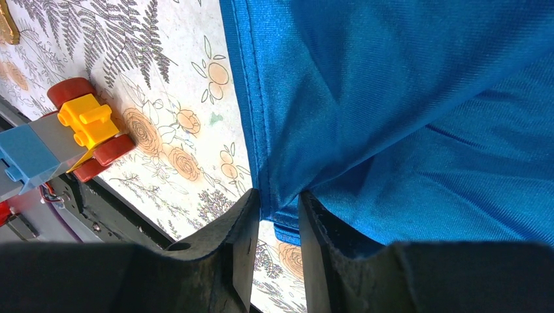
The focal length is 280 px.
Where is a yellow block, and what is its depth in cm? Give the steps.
Pixel: (83, 115)
Opposite edges: (74, 99), (93, 150)
Size in pixels = √((93 − 74)² + (150 − 99)²) = 54 px
Physical size ≈ 3.6 cm
Distance from the camera = focal length × physical size ÷ size in pixels = 280 × 3.6 ÷ 54 = 18.7 cm
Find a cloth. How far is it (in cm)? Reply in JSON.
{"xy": [395, 94], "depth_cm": 10.0}
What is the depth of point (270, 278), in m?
0.217
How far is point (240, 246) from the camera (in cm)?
8.5
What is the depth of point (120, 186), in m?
0.277
